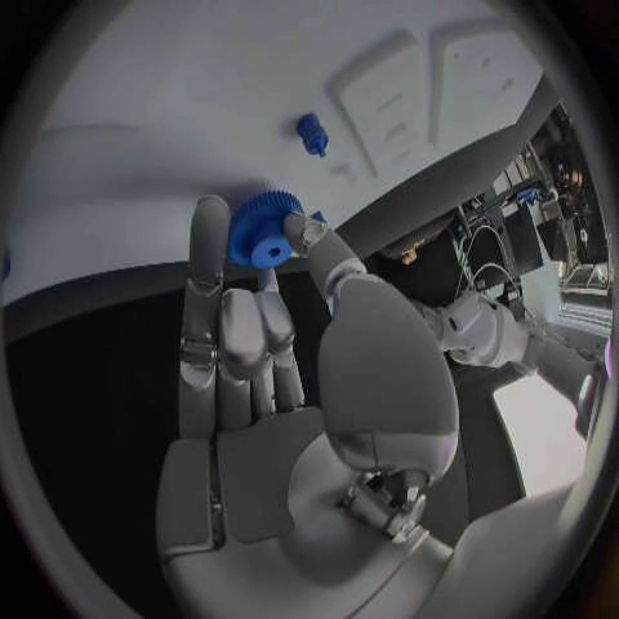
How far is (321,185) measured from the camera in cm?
13.5

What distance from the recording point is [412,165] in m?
0.14

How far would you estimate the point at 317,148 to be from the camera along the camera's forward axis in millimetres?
78

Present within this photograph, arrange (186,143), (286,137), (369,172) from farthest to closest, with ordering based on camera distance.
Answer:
(369,172) → (286,137) → (186,143)

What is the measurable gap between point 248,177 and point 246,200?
0.02m

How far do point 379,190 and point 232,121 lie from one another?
0.577 feet

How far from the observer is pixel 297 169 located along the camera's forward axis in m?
0.11

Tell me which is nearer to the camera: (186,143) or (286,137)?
(186,143)

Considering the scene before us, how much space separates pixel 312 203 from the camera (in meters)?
0.16

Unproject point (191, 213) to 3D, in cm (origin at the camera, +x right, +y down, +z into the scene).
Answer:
(-7.4, -5.0, 9.3)

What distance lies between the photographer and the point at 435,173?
188 millimetres

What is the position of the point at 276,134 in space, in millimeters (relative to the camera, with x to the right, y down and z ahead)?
(-15, -75, 75)

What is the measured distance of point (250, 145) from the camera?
7.4 centimetres

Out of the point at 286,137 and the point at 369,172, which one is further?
the point at 369,172

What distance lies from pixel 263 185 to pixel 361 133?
0.239ft

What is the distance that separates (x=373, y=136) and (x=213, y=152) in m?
0.10

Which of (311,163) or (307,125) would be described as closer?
(307,125)

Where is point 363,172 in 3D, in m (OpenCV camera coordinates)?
(0.053, -0.100, 0.136)

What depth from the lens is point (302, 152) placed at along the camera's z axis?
95 mm

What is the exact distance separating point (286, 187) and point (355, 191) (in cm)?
8.4

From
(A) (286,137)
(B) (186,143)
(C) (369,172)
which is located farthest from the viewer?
(C) (369,172)

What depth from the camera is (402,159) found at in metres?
0.13

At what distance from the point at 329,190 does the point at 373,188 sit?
6.3 centimetres
